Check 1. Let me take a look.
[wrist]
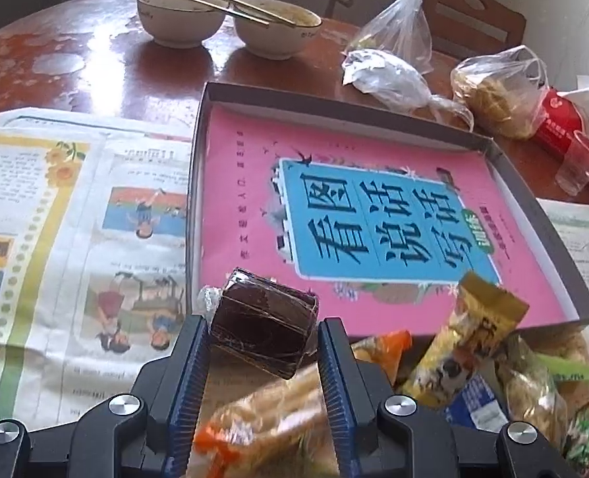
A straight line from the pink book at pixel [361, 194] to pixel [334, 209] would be 3.3cm long.
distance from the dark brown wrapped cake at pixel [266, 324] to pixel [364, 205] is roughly 19.6cm
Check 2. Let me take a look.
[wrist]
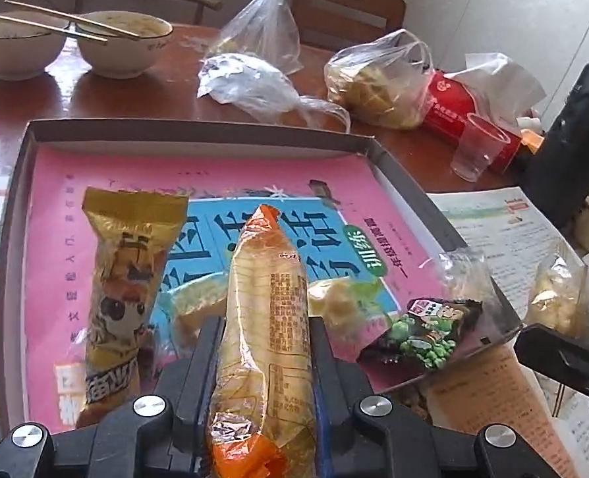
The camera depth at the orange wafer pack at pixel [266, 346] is 9.7cm.
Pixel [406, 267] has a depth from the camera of 29.8cm.
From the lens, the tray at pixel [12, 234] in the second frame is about 17.7cm away.
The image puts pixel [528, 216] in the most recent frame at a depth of 46.0cm.
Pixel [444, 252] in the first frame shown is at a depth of 29.1cm.
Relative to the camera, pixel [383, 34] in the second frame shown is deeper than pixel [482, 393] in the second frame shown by 98.4cm.
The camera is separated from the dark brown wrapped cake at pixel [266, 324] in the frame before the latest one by 12.3cm.
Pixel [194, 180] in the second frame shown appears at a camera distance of 28.9cm.
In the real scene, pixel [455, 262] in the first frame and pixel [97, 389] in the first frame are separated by 25.1cm, point to point.
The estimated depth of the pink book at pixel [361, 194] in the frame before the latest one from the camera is 31.1cm.
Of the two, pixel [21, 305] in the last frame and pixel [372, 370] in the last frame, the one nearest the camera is pixel [21, 305] in the last frame.
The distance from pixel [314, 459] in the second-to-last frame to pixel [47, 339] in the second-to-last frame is 14.2cm.
